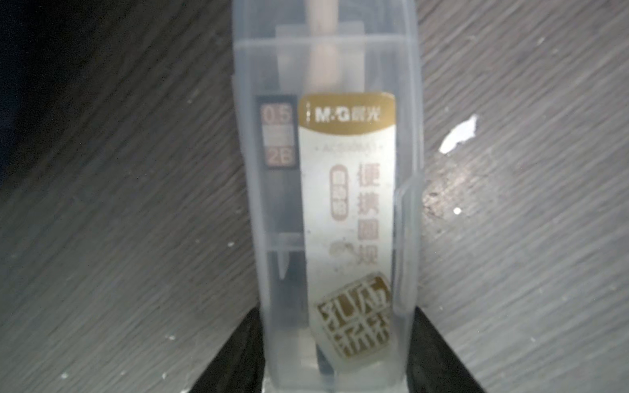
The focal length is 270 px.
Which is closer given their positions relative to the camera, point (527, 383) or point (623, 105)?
point (623, 105)

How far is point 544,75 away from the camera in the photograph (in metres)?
0.066

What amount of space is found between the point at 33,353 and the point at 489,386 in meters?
0.168

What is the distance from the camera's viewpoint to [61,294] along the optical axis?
0.326 ft

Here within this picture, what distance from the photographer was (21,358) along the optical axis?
0.109 m

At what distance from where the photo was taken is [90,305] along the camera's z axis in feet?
0.329

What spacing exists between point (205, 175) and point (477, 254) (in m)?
0.087

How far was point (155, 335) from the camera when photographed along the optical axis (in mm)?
103

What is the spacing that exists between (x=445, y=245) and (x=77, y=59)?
11.7cm

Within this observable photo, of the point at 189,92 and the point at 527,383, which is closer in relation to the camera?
the point at 189,92

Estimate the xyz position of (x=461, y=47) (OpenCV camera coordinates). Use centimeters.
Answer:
(3.9, -3.7, 6.6)

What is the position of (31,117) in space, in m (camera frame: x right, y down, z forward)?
(-0.081, -0.022, 0.080)

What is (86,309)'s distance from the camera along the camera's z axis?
0.101 meters

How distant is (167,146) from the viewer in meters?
0.080

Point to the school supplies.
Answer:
(329, 192)

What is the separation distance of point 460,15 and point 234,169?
0.237 feet

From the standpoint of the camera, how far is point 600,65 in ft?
0.212
